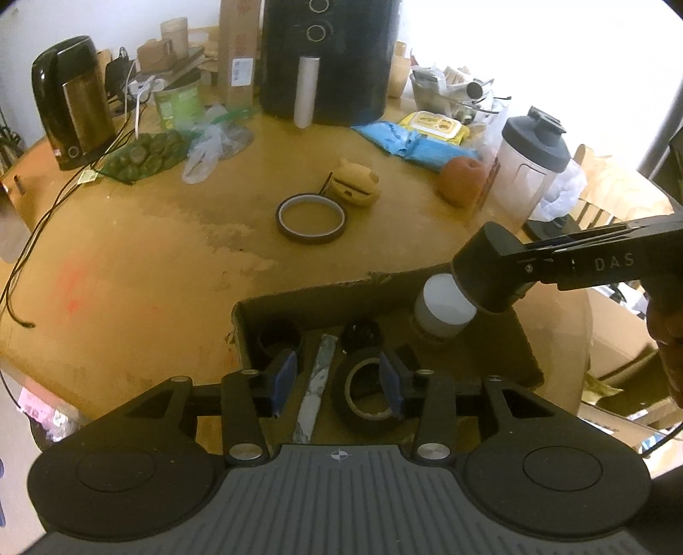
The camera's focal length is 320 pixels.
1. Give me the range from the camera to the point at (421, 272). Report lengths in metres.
0.275
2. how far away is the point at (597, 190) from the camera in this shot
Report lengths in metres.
0.463
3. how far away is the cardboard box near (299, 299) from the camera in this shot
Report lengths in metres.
0.253
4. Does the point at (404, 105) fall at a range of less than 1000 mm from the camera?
Yep
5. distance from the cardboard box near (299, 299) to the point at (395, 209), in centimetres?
23.8
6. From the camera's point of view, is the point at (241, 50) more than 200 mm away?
Yep
